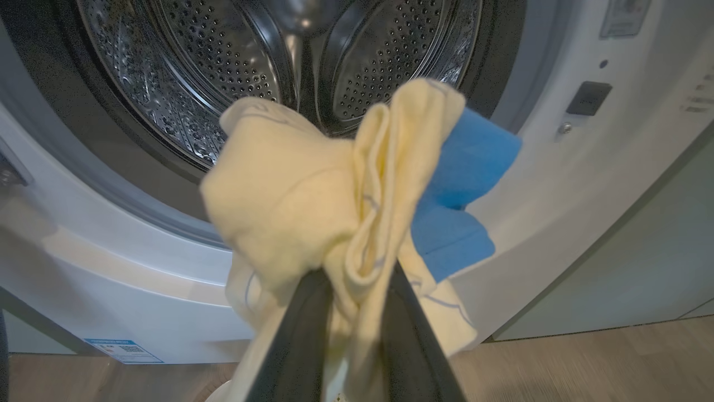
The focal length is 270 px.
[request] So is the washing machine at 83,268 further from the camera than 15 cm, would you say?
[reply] yep
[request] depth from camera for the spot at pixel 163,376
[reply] 44.4 cm.
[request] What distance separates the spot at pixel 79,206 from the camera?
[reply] Around 20.0 cm.
